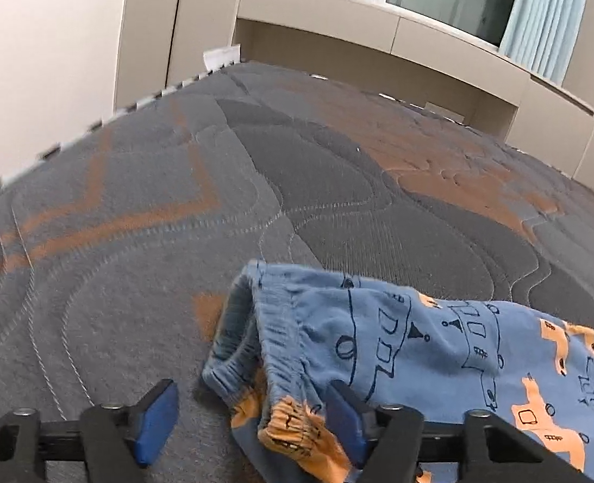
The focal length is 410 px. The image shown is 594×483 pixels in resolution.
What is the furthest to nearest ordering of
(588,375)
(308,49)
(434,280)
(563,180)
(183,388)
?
(308,49) → (563,180) → (434,280) → (588,375) → (183,388)

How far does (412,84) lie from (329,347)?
7.140 ft

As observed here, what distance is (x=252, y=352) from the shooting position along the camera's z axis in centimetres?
18.9

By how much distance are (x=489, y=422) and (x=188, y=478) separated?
12.5cm

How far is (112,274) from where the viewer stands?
0.241 metres

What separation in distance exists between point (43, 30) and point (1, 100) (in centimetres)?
31.1

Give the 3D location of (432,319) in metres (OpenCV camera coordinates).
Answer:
(0.078, 0.042, 0.223)

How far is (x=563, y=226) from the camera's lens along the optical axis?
0.690 meters

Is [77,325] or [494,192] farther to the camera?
[494,192]

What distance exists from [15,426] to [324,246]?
293 mm

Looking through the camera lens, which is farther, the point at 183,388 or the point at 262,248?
the point at 262,248

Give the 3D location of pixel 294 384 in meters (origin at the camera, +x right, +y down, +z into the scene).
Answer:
(0.000, 0.060, 0.165)

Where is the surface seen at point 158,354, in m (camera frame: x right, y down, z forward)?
(-0.072, 0.058, 0.199)

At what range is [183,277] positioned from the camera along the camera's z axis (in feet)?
0.851

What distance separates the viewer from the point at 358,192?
1.553ft

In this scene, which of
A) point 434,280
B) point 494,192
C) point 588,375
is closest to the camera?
point 588,375

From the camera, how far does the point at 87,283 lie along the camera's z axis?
0.750ft

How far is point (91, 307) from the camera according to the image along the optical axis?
21.4 centimetres

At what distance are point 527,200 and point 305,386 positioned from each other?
0.764m

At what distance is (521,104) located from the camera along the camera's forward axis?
1682mm

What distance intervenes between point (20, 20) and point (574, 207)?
1757 millimetres

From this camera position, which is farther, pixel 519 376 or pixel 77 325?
pixel 519 376

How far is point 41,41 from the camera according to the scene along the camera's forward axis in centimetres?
114.1
